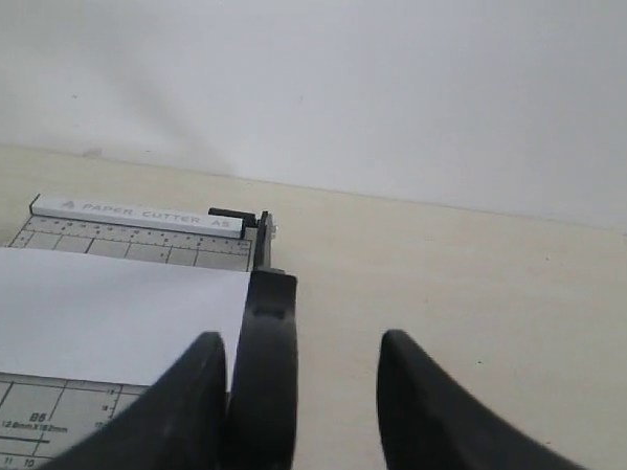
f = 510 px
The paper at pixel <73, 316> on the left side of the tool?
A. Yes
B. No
A. Yes
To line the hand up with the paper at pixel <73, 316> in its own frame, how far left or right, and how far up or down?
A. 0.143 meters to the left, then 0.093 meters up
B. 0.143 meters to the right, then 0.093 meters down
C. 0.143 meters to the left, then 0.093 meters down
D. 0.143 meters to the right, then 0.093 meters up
C. 0.143 meters to the left, then 0.093 meters down
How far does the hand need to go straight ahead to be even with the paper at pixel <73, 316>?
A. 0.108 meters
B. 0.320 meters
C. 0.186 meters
C. 0.186 meters
